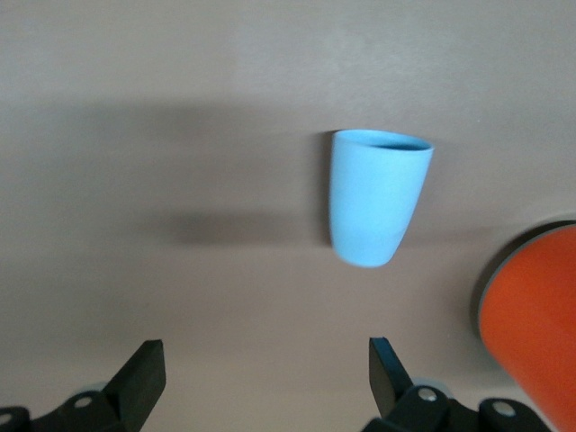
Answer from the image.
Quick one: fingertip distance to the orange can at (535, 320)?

Approximately 250 millimeters.

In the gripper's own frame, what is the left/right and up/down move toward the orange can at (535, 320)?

Right: 217 millimeters; down: 41 millimeters.

